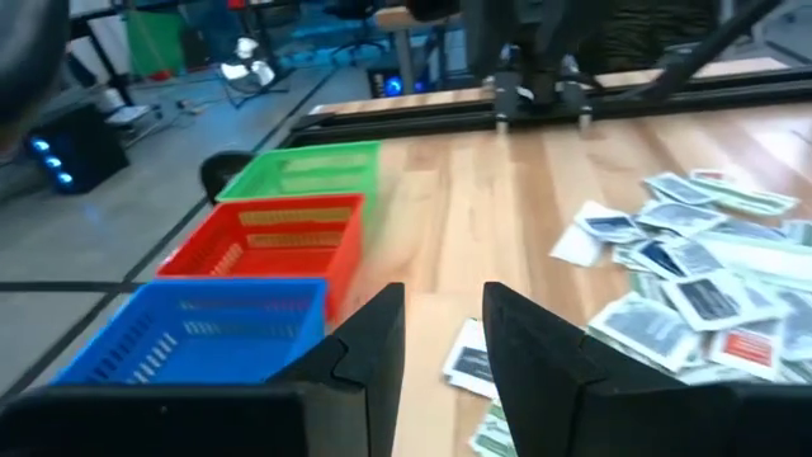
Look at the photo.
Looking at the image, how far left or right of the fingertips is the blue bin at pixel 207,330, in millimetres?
Left by 173 millimetres
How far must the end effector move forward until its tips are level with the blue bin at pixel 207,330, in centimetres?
18.5 centimetres
